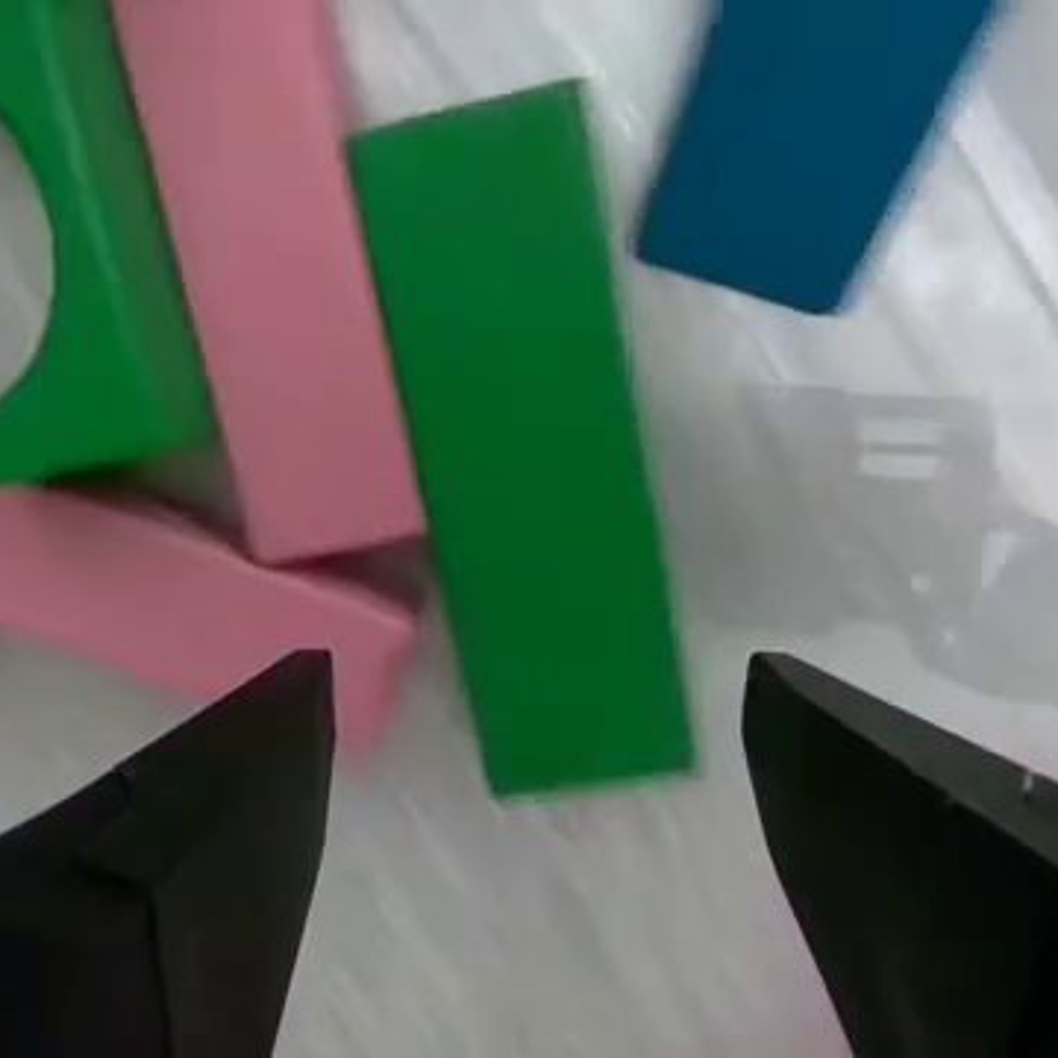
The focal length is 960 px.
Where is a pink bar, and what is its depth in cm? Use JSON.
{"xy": [224, 57], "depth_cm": 11.4}
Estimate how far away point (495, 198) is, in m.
0.115
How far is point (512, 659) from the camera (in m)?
0.129
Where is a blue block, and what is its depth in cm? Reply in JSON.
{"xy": [827, 72], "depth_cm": 11.9}
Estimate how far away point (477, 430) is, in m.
0.122
